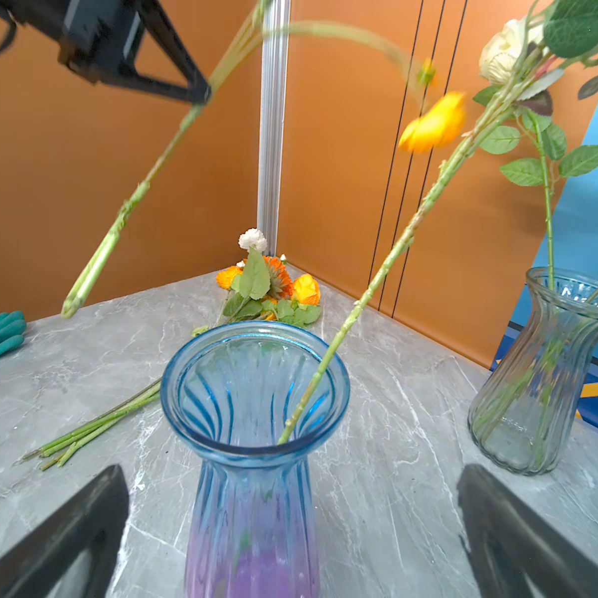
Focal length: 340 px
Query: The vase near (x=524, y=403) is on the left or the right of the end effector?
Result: Right.
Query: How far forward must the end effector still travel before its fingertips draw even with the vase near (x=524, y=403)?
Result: About 9.2 in.
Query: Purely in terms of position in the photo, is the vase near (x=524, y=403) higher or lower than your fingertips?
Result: Higher.
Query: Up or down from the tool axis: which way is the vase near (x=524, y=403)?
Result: Down.
